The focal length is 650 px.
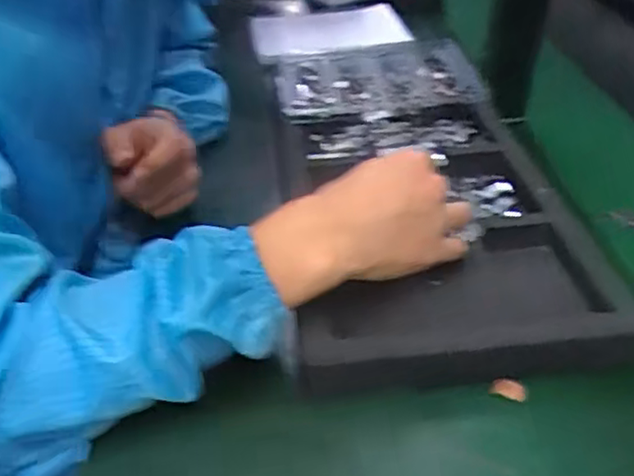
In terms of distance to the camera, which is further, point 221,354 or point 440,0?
point 440,0

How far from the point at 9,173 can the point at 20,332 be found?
4.29 inches

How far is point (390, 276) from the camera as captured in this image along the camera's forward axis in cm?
44.6

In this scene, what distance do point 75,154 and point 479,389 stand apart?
1.211 ft

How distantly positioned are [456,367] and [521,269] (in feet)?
0.370

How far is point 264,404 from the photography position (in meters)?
0.407

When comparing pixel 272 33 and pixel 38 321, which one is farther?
pixel 272 33

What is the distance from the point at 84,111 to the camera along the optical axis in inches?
21.31

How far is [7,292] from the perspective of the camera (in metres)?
0.374

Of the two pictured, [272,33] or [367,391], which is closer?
[367,391]

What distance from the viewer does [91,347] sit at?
36.6 cm

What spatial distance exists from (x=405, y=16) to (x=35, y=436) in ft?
3.010

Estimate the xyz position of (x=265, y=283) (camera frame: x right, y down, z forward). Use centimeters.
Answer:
(-3.2, 2.8, 39.8)

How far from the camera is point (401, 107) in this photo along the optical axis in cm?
69.1

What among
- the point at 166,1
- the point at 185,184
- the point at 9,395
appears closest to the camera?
the point at 9,395

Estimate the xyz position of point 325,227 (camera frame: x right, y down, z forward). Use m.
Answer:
(0.005, -0.006, 0.413)

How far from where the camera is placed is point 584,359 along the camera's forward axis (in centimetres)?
41.3

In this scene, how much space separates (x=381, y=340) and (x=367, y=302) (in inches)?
1.30

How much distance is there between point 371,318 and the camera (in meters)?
0.417

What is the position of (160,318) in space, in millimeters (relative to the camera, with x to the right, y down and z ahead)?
(-88, 45, 364)

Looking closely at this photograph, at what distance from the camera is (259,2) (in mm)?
1121

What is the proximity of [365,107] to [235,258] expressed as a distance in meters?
0.346

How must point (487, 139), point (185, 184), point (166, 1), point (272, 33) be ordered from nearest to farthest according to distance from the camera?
point (185, 184) → point (487, 139) → point (166, 1) → point (272, 33)
